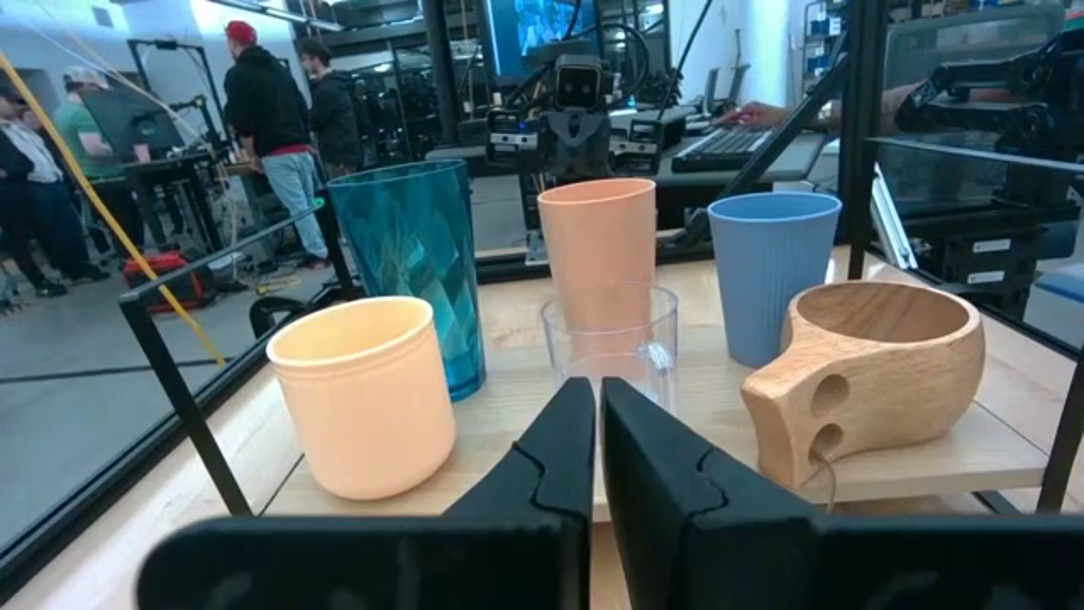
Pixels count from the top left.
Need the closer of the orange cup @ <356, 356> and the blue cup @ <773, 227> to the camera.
The orange cup.
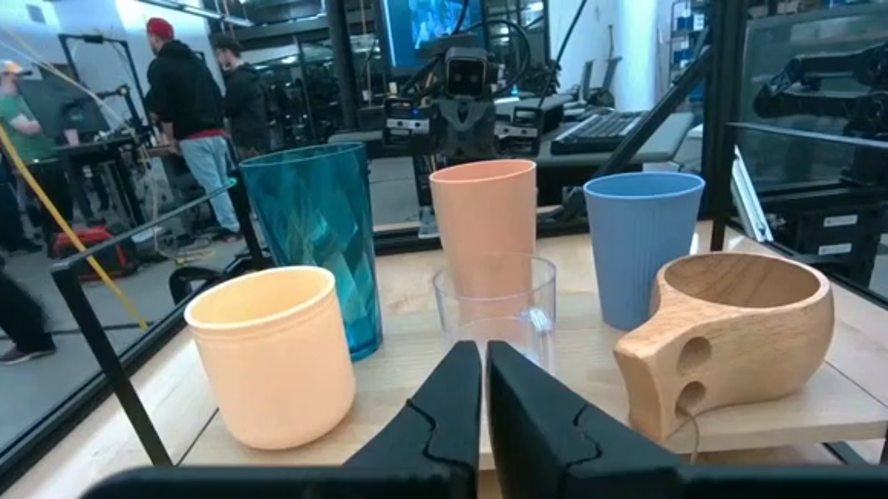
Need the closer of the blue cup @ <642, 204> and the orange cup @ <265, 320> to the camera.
The orange cup.
